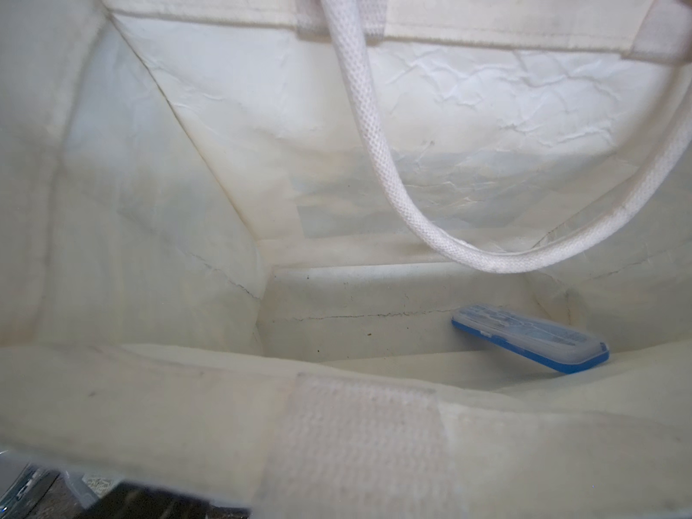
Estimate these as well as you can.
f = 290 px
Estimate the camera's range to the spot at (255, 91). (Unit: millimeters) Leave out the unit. 124
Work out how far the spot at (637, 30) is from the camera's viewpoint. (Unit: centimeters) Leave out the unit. 10.2
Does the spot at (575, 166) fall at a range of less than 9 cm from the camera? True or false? false
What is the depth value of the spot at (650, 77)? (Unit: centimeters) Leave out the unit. 11.9
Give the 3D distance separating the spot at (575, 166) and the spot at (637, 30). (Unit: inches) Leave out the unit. 3.1
